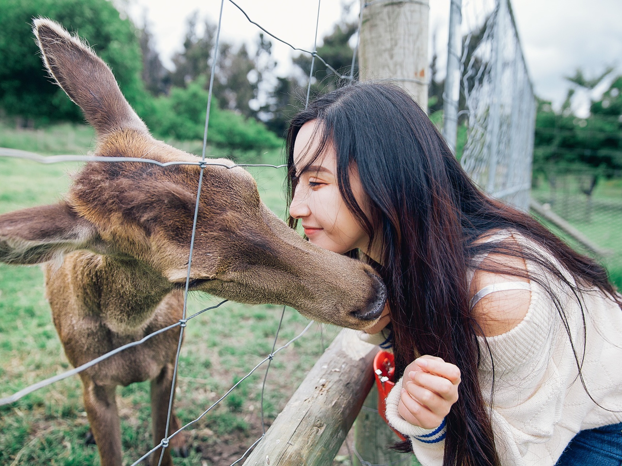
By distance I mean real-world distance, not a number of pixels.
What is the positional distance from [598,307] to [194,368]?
9.86ft

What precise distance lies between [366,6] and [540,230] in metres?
1.44

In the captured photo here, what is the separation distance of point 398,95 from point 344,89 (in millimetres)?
226

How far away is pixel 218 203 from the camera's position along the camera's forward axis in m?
1.52

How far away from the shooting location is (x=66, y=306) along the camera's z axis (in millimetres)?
2278

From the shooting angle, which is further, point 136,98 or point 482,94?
point 136,98

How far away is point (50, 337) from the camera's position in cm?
387

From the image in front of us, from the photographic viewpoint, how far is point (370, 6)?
2.19 m

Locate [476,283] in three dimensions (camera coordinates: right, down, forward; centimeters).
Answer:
(60, 18, 149)

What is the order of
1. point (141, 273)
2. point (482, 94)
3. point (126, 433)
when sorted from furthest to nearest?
point (482, 94), point (126, 433), point (141, 273)

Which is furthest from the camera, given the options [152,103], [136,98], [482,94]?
[152,103]

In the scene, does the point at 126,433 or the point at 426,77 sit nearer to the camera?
the point at 426,77

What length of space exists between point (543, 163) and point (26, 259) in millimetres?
20107

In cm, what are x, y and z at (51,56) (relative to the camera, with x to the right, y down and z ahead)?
(-112, -76, 180)

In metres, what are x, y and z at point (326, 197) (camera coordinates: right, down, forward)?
(0.06, -0.14, 1.57)

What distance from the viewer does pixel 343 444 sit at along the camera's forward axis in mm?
3217

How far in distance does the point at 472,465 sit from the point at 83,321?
1.90 metres

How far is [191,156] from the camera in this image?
5.92 feet

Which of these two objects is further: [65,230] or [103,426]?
[103,426]

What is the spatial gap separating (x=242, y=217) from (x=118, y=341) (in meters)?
1.19

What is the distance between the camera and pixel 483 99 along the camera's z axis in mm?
3685

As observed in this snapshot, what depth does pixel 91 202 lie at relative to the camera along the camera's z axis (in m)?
1.54

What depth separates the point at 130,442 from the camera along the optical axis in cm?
280
